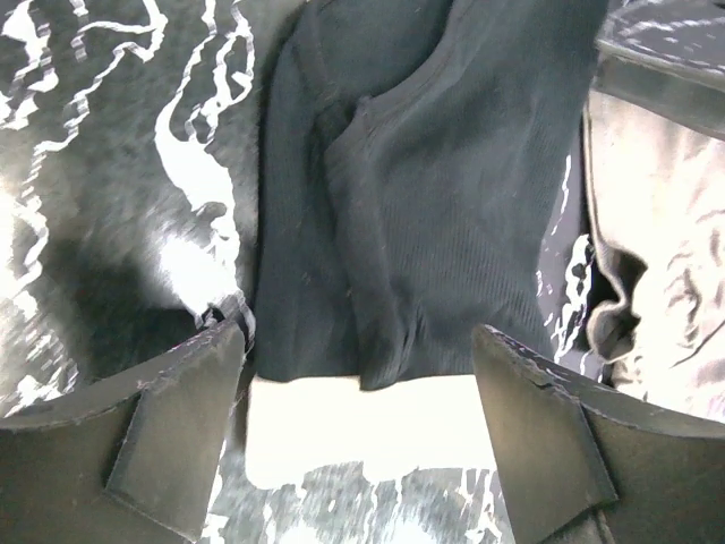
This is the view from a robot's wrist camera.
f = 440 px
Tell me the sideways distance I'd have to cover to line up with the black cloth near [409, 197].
With respect to the gripper tips, the lateral displacement of the black cloth near [409, 197] is 2.0cm right.
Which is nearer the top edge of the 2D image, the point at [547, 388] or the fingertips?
The fingertips are nearer the top of the 2D image than the point at [547, 388].
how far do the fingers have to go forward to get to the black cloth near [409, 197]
Along where the gripper points, the separation between its tips and the black cloth near [409, 197] is 5.8cm.
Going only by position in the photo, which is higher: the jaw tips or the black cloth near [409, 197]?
The black cloth near [409, 197] is higher in the photo.
